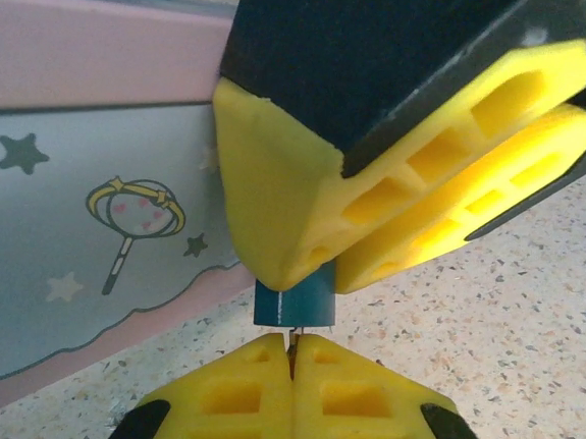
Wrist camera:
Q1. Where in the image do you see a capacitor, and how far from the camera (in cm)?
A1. x=294, y=304, 8.4 centimetres

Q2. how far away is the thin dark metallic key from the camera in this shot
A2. Not in the image

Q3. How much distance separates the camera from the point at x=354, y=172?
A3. 5.5 centimetres

